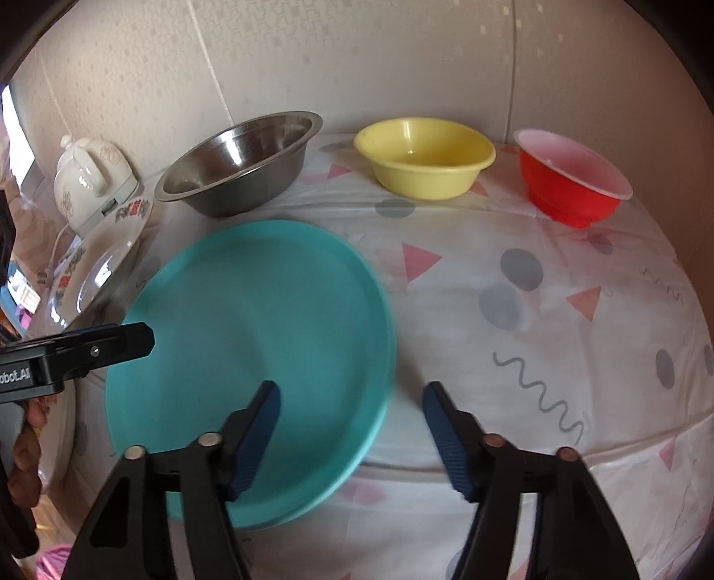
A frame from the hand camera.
Q: Tell me how far into the scene the spot at pixel column 541, row 131 sits, measured from the camera. Answer in cm. Roughly is fine. Spell it out.
A: seventeen centimetres
Q: Tell me how far into the scene the steel bowl at pixel column 241, row 164 sits, measured from the camera. Answer in cm. Roughly is fine. Spell it out.
A: twenty-six centimetres
Q: Tell me how far into the scene the tablecloth at pixel column 536, row 312 sits, measured from the camera. Answer in cm. Roughly is fine. Spell it out.
A: thirteen centimetres
Q: Tell me how far into the scene the spot at pixel column 452, row 442 sits, measured from the camera. Answer in cm. Roughly is fine. Spell it out.
A: eight centimetres
